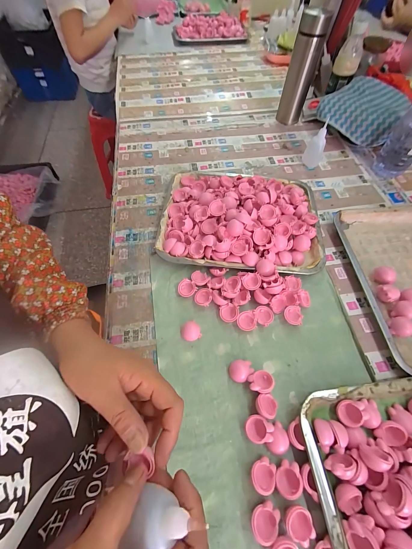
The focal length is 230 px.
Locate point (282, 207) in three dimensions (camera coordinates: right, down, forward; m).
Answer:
(0.141, -0.123, 0.432)

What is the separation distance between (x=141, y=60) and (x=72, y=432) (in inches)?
46.14

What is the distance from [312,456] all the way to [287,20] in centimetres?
154.0

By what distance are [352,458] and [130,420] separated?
25.5 centimetres

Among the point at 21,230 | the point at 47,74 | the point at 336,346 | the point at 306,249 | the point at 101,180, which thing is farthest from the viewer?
the point at 47,74

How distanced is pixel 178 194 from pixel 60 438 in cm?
42.2

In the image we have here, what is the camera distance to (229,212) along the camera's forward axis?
1.386 feet

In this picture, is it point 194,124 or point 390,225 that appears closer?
point 390,225

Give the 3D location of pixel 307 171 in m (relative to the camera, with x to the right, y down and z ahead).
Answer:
(0.243, -0.246, 0.560)

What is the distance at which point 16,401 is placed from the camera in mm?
183

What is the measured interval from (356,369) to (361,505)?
0.489ft

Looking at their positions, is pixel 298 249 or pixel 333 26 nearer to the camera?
pixel 298 249

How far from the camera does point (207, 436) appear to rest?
0.29m

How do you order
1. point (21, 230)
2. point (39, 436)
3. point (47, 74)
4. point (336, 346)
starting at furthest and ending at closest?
point (47, 74)
point (336, 346)
point (21, 230)
point (39, 436)

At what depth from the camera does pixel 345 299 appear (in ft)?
1.29

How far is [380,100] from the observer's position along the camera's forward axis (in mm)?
565

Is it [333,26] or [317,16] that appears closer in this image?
[317,16]

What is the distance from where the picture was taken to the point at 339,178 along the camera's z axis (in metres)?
0.55

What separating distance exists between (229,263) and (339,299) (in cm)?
19.4

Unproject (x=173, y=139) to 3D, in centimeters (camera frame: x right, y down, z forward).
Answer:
(-8.6, -35.3, 61.2)

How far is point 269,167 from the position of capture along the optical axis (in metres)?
0.57

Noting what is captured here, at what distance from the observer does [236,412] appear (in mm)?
308

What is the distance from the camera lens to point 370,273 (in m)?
0.42
